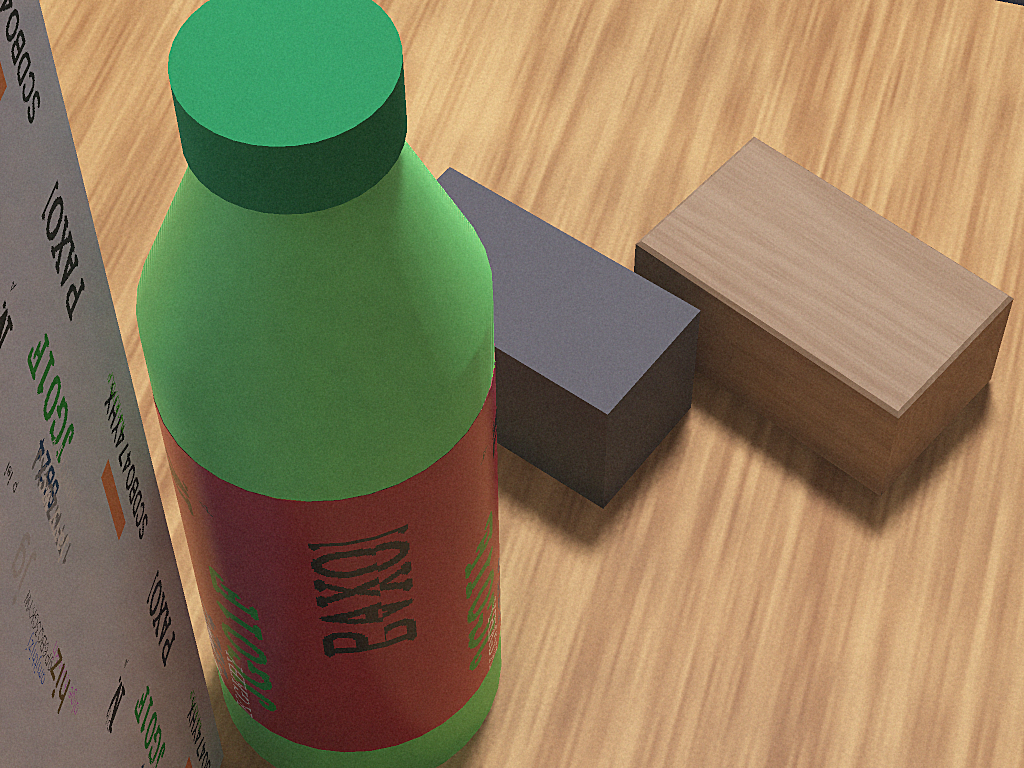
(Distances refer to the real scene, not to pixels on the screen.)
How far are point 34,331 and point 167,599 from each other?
0.292ft

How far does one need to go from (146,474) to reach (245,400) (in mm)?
25

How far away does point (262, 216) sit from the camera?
0.294 meters

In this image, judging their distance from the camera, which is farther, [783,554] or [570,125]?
[570,125]

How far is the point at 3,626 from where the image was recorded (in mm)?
276

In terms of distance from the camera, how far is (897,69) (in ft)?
1.651

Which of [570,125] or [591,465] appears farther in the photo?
[570,125]

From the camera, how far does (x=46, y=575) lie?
0.949ft

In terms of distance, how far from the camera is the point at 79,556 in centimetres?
30.2

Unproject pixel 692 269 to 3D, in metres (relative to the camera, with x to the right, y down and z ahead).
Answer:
(0.035, -0.022, 0.435)

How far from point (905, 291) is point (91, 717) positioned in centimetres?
18.7

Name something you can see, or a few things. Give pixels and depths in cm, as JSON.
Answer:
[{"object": "bottle", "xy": [326, 392], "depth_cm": 30.8}]

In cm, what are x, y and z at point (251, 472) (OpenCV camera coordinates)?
(-3.7, 1.3, 32.2)

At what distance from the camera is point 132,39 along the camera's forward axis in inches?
20.10

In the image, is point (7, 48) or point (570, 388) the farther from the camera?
point (570, 388)

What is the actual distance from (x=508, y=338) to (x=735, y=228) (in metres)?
0.053

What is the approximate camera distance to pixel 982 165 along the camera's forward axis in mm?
487

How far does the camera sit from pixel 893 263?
435mm
